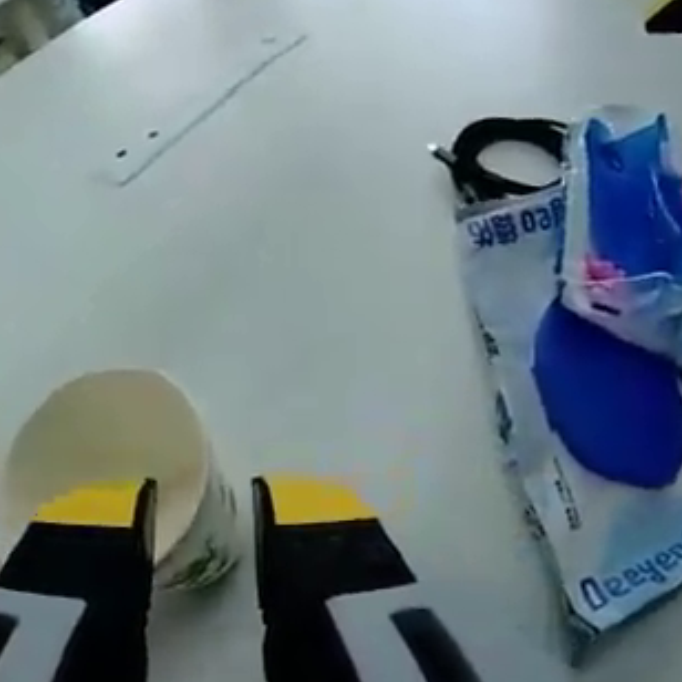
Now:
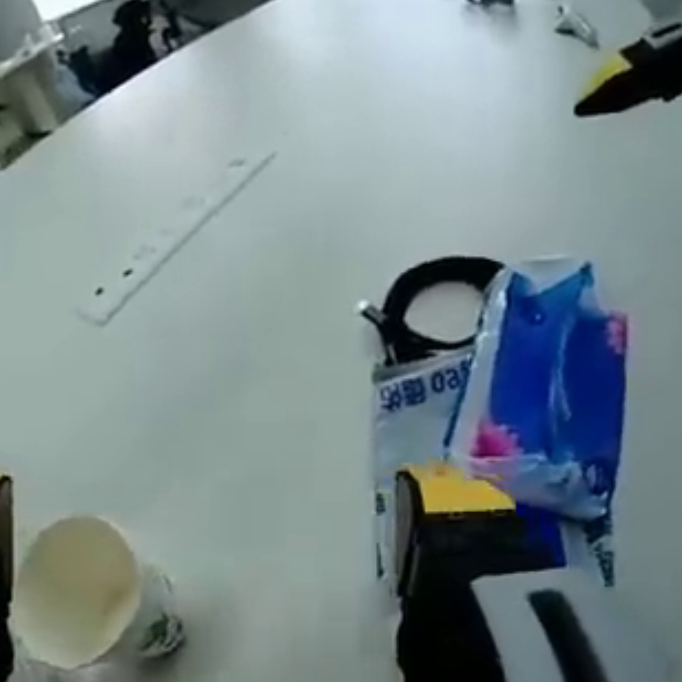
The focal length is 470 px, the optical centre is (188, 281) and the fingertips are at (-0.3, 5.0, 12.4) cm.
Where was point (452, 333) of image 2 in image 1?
[531, 178]
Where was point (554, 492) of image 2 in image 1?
[667, 333]
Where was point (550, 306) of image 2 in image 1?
[629, 154]
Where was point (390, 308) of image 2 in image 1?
[460, 152]
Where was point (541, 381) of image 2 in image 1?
[639, 219]
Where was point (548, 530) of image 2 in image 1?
[663, 382]
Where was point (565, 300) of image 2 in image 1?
[645, 148]
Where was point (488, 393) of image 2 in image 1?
[587, 228]
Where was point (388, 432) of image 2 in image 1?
[482, 270]
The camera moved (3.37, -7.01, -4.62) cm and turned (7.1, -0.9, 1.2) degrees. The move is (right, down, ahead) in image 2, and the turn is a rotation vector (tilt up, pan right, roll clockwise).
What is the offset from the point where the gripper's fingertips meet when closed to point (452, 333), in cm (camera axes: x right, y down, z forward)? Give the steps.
In image 1: (531, 178)
Lens distortion: too large to triangulate
Estimated depth ≈ 28.1 cm
Right of the camera ≈ 17.9 cm
Down from the camera ≈ 3.5 cm
Offset = (right, down, depth) − fingertips = (17.9, 3.5, 28.1) − (-0.3, 5.0, 12.4) = (18.2, -1.5, 15.7) cm
Between the fingers? no
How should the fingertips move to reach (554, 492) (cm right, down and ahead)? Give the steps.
In image 1: (667, 333)
Lens distortion: too large to triangulate
Estimated depth ≈ 15.8 cm
Right of the camera ≈ 17.7 cm
Down from the camera ≈ 10.2 cm
Offset = (right, down, depth) − fingertips = (17.7, 10.2, 15.8) − (-0.3, 5.0, 12.4) = (18.0, 5.2, 3.4) cm
Between the fingers? no
